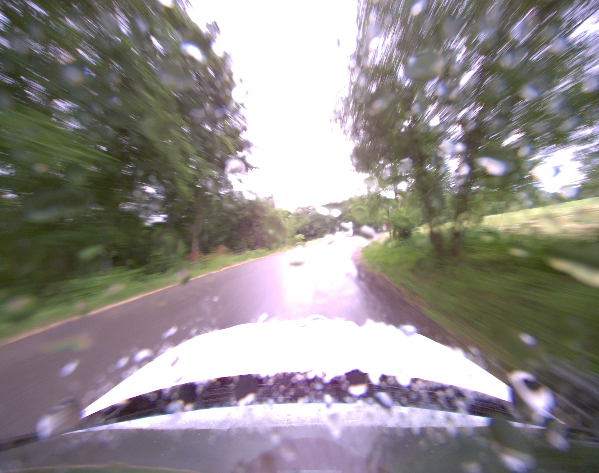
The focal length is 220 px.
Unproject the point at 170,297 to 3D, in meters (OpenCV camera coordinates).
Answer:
(-3.37, 1.55, 5.65)

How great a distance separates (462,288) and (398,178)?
6.53 metres

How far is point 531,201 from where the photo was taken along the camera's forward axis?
11268 millimetres

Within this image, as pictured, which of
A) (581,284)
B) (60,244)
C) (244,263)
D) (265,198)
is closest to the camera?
(581,284)

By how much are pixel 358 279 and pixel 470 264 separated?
11.4 ft

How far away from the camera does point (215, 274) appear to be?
8.54 meters

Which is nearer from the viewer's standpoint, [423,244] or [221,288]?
[221,288]

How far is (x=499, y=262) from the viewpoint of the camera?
6813mm

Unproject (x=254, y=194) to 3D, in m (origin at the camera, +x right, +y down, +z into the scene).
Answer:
(-5.48, -4.55, 25.11)

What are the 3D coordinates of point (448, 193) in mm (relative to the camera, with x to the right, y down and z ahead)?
(9088, -2553, 14028)

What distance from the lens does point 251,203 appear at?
25149 mm

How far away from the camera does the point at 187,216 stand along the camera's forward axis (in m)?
20.8

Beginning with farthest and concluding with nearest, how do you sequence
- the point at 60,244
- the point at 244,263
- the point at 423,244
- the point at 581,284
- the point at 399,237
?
the point at 399,237 > the point at 244,263 > the point at 423,244 > the point at 60,244 > the point at 581,284

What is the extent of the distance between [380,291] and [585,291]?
3.62 meters

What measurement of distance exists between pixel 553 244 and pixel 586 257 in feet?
2.33

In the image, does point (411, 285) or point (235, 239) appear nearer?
point (411, 285)

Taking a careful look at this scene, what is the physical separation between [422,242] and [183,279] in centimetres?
1056

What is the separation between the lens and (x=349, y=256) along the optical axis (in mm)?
15006

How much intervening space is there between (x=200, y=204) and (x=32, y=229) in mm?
9161

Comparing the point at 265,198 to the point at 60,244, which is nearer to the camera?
the point at 60,244

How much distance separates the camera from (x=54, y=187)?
12.6 meters

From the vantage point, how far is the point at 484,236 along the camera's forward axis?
9864 millimetres

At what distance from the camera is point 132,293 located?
19.7 feet
